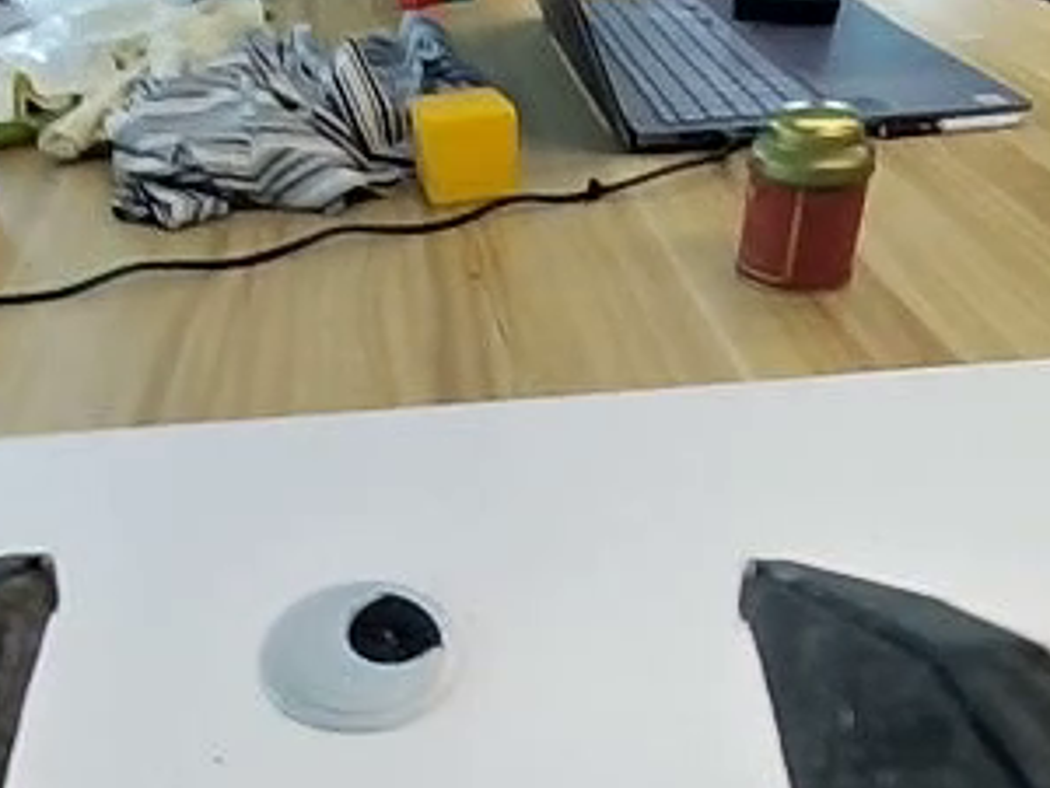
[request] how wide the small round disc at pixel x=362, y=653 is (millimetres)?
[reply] 55 millimetres
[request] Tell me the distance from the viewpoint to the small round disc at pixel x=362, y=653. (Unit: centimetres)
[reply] 31.5 centimetres
